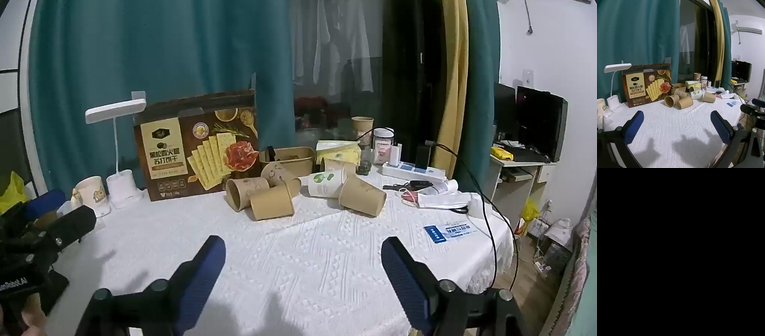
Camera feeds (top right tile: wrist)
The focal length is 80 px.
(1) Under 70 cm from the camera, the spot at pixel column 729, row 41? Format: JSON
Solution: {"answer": false}
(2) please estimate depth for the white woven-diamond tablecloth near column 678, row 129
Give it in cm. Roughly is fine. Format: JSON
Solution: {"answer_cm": 30}
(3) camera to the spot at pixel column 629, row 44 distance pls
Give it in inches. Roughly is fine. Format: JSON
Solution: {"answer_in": 16}
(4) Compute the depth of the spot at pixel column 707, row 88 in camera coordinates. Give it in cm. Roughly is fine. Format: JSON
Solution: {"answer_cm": 73}
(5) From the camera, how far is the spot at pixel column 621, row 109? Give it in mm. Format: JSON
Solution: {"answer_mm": 376}
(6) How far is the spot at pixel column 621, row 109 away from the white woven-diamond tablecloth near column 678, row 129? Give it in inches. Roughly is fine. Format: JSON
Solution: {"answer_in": 15}
